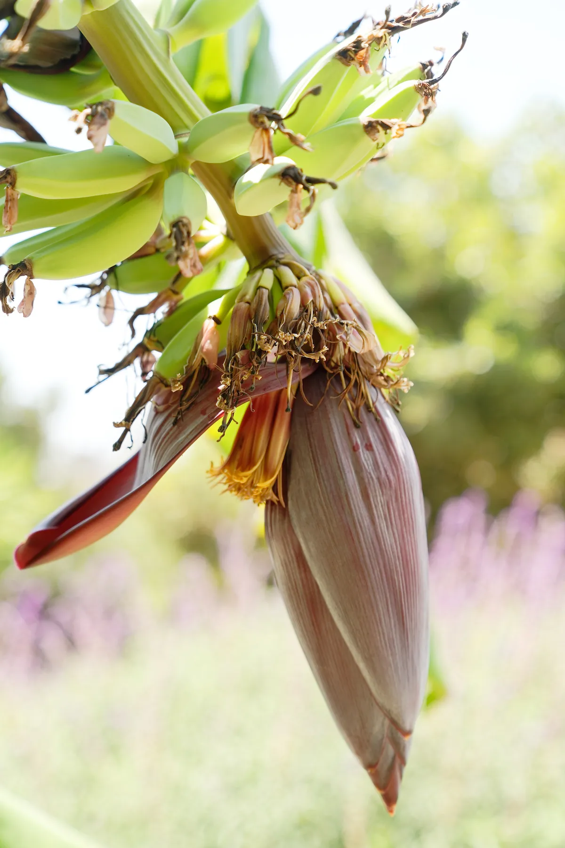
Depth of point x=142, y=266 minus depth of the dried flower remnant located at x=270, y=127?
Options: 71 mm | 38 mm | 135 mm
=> 135 mm
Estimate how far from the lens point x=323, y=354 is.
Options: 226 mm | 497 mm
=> 497 mm
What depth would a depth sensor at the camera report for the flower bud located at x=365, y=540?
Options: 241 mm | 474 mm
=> 474 mm
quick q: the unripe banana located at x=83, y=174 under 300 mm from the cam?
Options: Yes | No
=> No
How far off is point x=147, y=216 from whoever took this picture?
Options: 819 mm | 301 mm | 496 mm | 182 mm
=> 496 mm
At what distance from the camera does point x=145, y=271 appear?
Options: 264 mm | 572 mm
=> 572 mm
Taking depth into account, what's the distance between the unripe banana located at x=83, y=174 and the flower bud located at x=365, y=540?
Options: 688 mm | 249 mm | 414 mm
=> 249 mm
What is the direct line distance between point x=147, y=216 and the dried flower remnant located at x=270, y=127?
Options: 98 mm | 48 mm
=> 98 mm
